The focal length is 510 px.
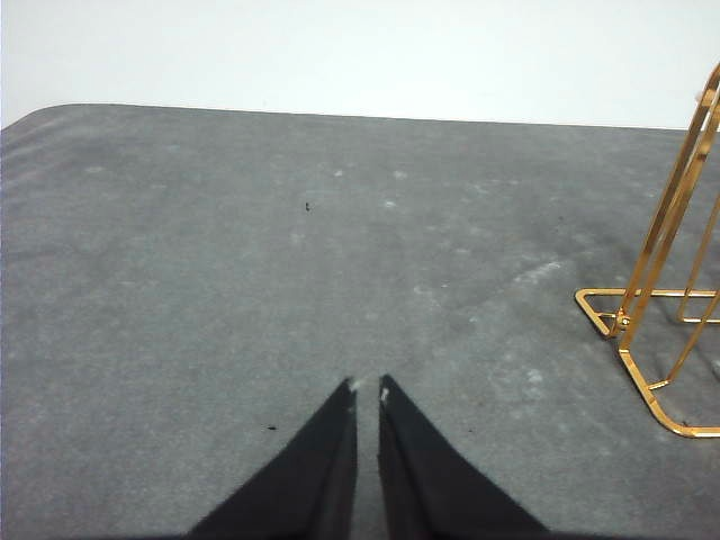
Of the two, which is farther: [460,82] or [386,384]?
[460,82]

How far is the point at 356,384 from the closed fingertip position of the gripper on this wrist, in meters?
0.163

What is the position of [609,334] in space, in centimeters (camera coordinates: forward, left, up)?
(33.0, -15.5, -4.1)

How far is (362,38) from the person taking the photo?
2.113 feet

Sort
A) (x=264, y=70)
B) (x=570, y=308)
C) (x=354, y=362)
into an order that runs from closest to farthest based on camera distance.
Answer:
(x=354, y=362), (x=570, y=308), (x=264, y=70)

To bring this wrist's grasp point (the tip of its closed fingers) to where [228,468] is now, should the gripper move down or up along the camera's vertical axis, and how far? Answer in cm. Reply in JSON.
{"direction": "down", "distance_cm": 6.2}

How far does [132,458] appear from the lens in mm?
237

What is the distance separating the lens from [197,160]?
53.8 cm

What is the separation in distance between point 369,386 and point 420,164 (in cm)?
33.9

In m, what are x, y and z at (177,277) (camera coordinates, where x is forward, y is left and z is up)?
(0.359, 0.134, -0.005)

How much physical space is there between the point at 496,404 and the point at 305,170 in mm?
338

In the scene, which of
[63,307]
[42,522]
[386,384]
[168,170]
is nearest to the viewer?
[386,384]

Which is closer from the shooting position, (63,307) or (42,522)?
(42,522)

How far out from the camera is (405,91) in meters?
0.684

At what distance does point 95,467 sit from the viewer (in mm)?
232

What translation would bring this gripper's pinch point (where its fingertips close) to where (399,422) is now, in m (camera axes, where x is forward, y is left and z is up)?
(-0.025, -0.005, 0.001)

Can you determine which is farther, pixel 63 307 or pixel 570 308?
pixel 570 308

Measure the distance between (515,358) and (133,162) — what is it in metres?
0.424

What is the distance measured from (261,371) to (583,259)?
0.274 m

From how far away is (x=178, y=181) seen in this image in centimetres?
49.0

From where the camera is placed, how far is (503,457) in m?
0.251

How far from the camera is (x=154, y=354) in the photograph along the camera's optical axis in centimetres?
29.4

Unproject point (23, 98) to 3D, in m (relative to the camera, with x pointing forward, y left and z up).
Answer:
(0.661, 0.447, 0.223)

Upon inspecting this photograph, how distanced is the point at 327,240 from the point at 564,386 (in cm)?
21.1

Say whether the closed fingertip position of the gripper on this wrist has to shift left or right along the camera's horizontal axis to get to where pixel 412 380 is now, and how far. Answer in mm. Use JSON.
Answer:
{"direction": "right", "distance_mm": 24}

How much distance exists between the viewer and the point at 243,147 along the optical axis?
575 millimetres

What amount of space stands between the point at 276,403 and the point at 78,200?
29.7 cm
